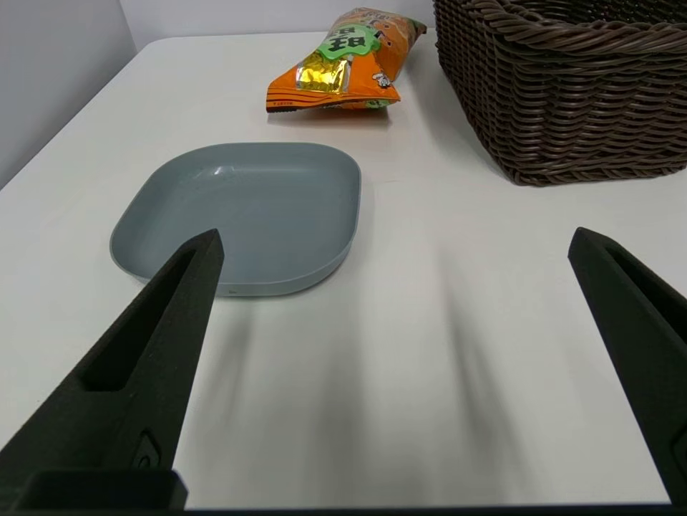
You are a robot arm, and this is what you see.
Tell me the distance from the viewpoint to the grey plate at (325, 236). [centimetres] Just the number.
28.3
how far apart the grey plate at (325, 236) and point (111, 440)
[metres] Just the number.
0.221
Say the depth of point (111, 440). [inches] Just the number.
2.6
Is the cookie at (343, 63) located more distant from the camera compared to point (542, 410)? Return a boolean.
true
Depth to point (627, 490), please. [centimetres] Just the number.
16.3
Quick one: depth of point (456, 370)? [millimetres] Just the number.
207
